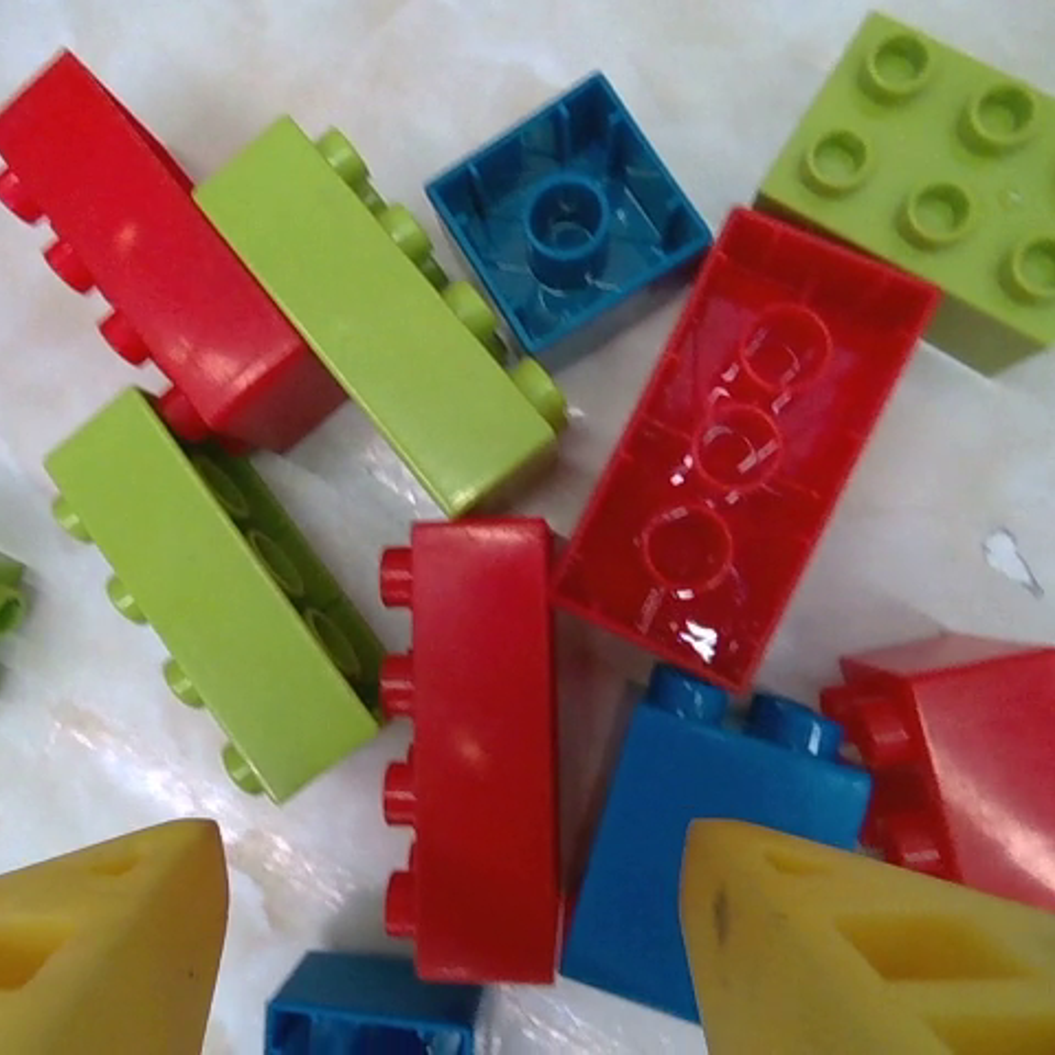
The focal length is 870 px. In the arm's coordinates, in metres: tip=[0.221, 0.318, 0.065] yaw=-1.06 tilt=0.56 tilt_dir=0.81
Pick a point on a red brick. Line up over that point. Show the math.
Red brick: pixel (482, 750)
Spot straight below the gripper: (487, 808)
Error right in the picture ~ 0.000 m
Error up in the picture ~ 0.008 m
Picture right, in the arm's axes = (cos(yaw), sin(yaw)) = (cos(-1.06), sin(-1.06)) = (0.489, -0.872)
Picture up, in the arm's axes = (-sin(yaw), cos(yaw)) = (0.872, 0.489)
Move = error right * picture right + error up * picture up = 0.000 * (0.489, -0.872) + 0.008 * (0.872, 0.489) = (0.007, 0.004) m
New position = tip + move = (0.221, 0.318) + (0.007, 0.004) = (0.228, 0.322) m
Length of the move = sqrt(0.007**2 + 0.004**2) = 0.008 m
Lined up to begin with (within 0.02 m)? 0.008 < 0.02, so yes
